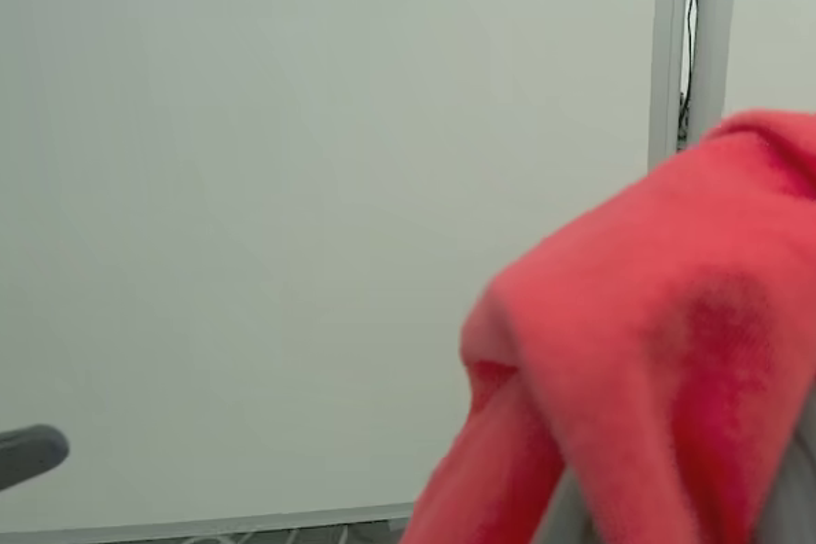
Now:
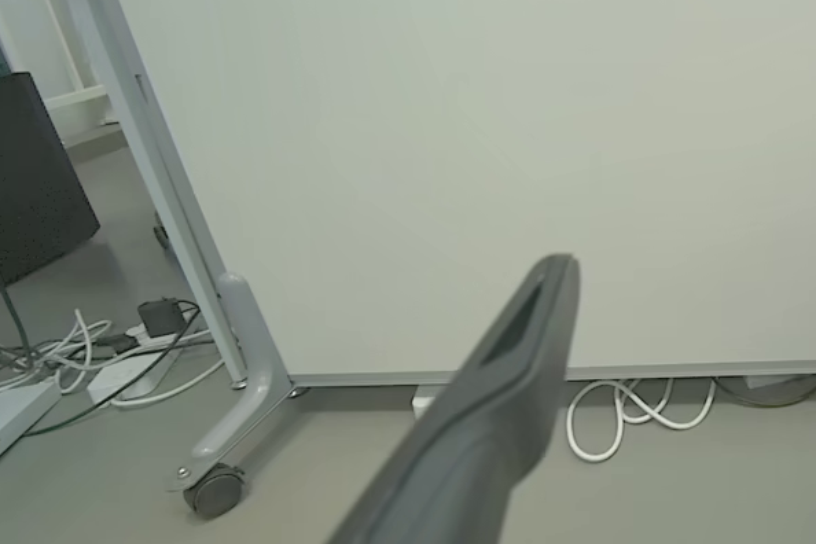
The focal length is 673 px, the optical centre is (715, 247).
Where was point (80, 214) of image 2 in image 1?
out of view
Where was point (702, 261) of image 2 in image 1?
[327, 396]
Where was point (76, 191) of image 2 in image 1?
out of view
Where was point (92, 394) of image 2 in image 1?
out of view
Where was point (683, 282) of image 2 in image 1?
[303, 419]
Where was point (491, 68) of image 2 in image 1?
[54, 165]
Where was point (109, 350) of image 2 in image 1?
out of view
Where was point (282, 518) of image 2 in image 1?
out of view
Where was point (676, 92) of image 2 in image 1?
[297, 211]
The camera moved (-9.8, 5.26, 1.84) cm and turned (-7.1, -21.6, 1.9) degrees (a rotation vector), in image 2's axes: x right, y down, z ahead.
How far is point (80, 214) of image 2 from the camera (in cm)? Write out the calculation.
Match in image 1: out of view, so can't triangulate
Depth by eye ≈ 186.1 cm
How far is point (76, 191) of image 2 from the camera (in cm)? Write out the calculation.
Match in image 1: out of view, so can't triangulate
Depth by eye ≈ 184.7 cm
